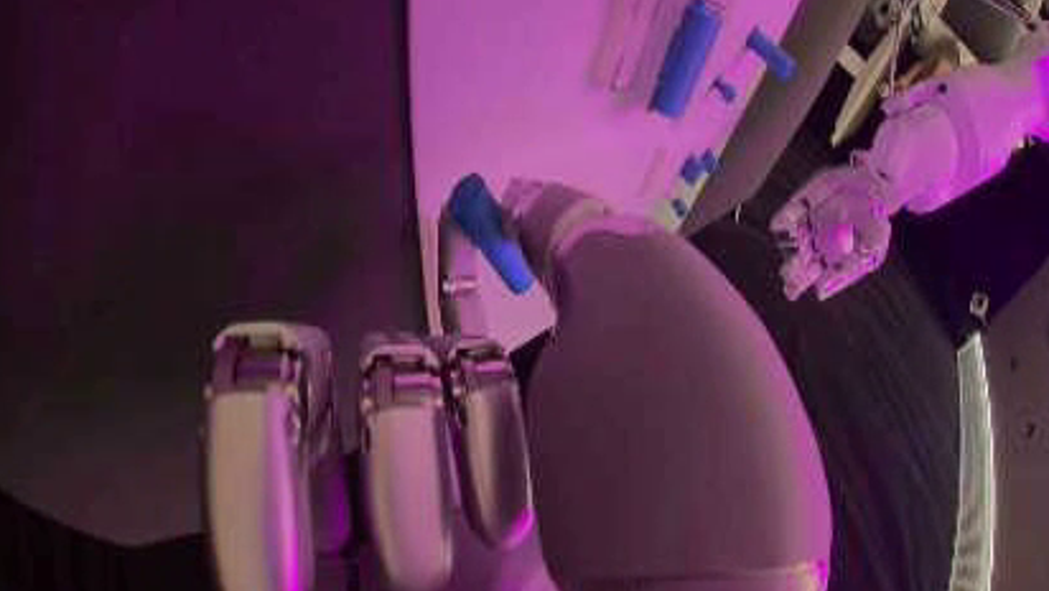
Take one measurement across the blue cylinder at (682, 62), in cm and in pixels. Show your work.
Actual size ≈ 6.6 cm
Opposite edges: (662, 112), (709, 0)
Size in pixels = sqrt((709 - 662)^2 + (112 - 0)^2) = 121 px
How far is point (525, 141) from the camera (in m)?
0.190
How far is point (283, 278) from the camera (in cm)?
15.7
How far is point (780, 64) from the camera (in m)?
0.216
